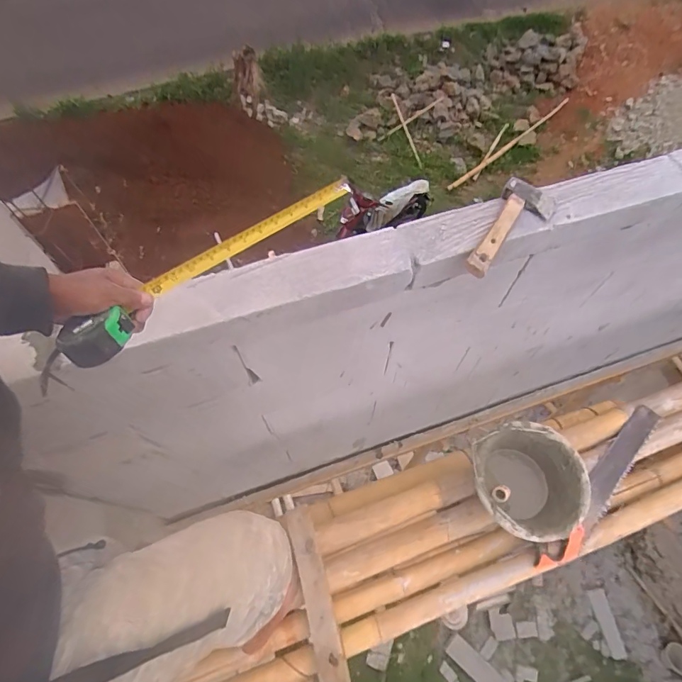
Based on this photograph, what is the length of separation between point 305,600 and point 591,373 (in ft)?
5.39

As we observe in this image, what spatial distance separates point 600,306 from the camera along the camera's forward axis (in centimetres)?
127.5

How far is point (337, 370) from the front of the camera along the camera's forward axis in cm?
101.3

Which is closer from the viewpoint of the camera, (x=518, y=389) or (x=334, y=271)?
(x=334, y=271)

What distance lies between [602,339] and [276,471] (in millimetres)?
1270

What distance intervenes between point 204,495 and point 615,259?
1.32 meters

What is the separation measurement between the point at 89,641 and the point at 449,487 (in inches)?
34.78

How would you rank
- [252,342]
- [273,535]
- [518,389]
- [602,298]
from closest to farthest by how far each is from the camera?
[273,535] < [252,342] < [602,298] < [518,389]

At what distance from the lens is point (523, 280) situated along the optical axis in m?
0.94

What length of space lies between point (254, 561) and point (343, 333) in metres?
0.43

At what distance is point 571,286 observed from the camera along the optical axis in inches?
42.12

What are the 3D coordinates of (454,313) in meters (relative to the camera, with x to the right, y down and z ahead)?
(0.259, -0.062, 0.982)

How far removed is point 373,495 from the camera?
1.17 metres

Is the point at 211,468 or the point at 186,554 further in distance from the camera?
the point at 211,468

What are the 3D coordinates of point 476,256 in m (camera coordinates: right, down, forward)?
(0.229, -0.142, 0.726)

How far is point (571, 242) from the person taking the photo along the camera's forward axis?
857mm

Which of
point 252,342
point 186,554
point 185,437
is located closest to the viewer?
point 186,554

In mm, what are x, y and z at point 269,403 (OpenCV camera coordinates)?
(-175, 154, 1058)

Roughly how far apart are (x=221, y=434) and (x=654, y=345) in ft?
6.32

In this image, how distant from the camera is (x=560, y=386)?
1.96m

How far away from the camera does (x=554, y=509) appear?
955 mm

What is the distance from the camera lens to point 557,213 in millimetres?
783

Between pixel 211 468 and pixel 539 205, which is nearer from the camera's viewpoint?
pixel 539 205
